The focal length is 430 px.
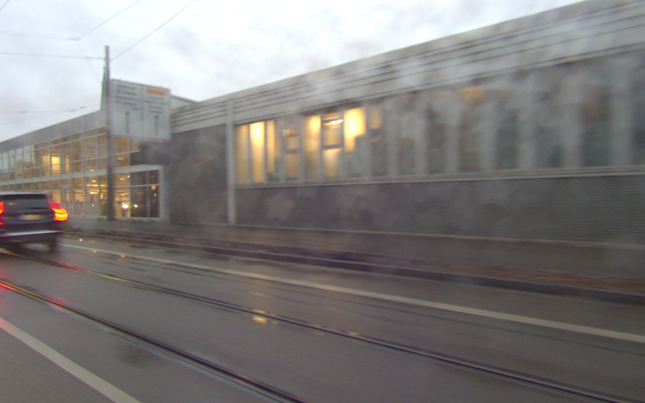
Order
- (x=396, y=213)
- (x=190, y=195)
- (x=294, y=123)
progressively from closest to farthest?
(x=396, y=213) → (x=294, y=123) → (x=190, y=195)

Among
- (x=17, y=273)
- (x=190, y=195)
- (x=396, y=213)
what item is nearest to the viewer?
(x=17, y=273)

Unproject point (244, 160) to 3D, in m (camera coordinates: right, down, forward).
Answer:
(-3.47, -1.76, 19.19)

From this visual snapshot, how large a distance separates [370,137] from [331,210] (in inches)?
117

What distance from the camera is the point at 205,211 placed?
20912 millimetres

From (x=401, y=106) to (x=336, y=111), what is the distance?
279 cm

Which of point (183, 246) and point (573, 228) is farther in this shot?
point (183, 246)

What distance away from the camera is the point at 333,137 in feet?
52.3

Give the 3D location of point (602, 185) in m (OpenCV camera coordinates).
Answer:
(6.75, -0.38, 10.65)

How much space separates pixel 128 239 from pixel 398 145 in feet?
32.4

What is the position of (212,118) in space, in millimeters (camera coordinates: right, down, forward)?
(-5264, -3850, 20497)

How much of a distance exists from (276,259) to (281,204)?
7591 millimetres

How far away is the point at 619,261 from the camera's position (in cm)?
1047

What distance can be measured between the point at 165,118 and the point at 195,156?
8.21 feet

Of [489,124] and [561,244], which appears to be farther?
[489,124]

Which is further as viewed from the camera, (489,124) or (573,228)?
(489,124)

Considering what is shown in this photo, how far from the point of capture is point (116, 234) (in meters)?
18.4

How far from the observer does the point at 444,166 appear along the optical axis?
13.3 m

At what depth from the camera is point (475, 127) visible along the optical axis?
1262cm

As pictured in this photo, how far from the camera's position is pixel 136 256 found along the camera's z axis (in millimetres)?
11318

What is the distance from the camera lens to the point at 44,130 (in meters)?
34.3

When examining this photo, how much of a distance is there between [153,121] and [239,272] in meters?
8.58

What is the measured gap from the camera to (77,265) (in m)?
9.83
